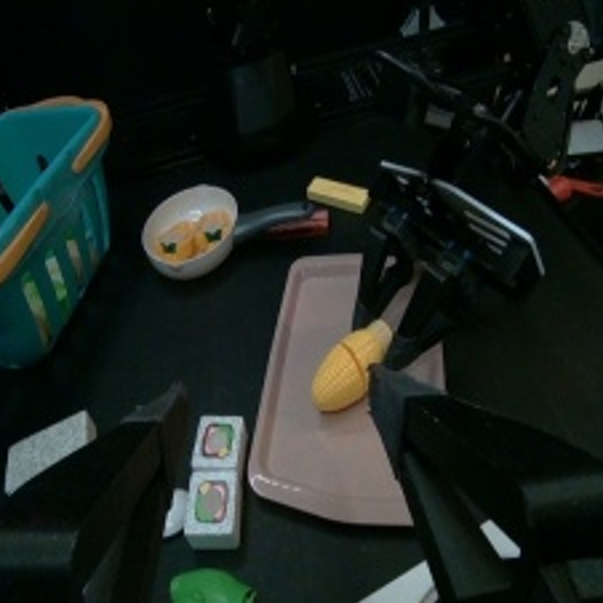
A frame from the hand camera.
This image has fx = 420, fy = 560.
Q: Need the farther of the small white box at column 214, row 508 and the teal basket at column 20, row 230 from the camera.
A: teal basket
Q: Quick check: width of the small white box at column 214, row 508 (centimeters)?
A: 3.6
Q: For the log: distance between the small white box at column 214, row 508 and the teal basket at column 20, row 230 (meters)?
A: 0.259
